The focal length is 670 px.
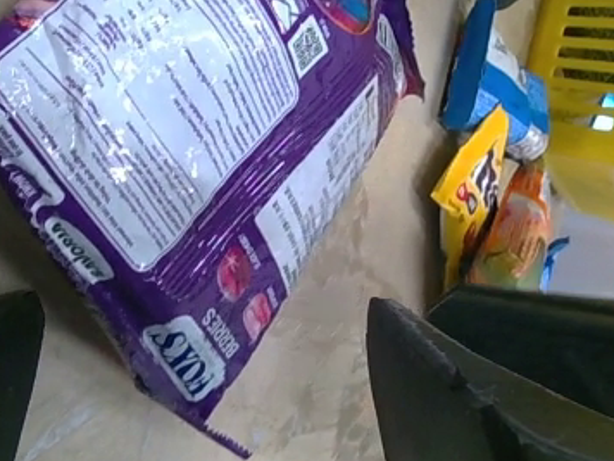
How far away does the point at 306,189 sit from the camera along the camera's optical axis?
19.2cm

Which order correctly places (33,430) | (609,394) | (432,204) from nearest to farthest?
(33,430) < (609,394) < (432,204)

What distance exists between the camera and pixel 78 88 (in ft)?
0.41

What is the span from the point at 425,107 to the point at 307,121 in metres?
0.16

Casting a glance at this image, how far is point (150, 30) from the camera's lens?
0.445ft

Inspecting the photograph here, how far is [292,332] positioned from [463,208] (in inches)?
5.09

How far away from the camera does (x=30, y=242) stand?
0.475 feet

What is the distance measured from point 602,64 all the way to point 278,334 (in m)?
0.31

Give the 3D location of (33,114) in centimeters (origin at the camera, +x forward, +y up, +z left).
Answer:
(11.9, 2.1, 5.1)

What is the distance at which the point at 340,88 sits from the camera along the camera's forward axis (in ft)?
0.60

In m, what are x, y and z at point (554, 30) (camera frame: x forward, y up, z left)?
(0.461, 0.134, -0.164)

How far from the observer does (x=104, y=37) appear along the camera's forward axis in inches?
5.04

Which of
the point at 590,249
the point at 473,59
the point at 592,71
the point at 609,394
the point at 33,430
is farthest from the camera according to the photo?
the point at 590,249

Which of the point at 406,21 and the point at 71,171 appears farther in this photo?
the point at 406,21

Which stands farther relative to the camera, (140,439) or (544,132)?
(544,132)

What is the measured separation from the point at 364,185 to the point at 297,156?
0.365 ft

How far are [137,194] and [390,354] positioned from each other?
0.06 m

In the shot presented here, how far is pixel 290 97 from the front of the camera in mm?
170

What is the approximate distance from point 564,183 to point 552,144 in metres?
0.12

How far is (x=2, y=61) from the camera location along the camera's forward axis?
0.11 meters

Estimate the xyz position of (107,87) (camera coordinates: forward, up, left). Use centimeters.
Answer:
(13.1, 2.9, 4.0)

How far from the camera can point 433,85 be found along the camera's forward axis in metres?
0.33

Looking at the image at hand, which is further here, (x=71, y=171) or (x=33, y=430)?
(x=33, y=430)
